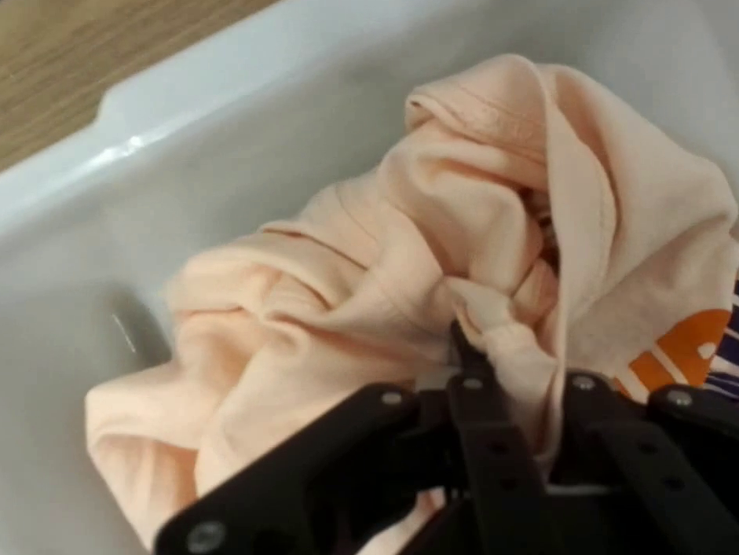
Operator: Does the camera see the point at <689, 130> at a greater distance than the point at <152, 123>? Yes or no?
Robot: Yes.
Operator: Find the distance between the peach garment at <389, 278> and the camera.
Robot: The peach garment at <389, 278> is at a depth of 15.0 cm.
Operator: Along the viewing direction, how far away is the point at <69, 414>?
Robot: The point at <69, 414> is at a depth of 21.4 cm.
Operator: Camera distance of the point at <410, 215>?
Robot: From the viewpoint of this photo, the point at <410, 215> is 15.5 cm away.
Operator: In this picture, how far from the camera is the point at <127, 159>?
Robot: In camera coordinates, the point at <127, 159> has a depth of 13.8 cm.
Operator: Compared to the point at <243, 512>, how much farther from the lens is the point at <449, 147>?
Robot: Depth-wise, the point at <449, 147> exceeds the point at <243, 512> by 6.3 cm.
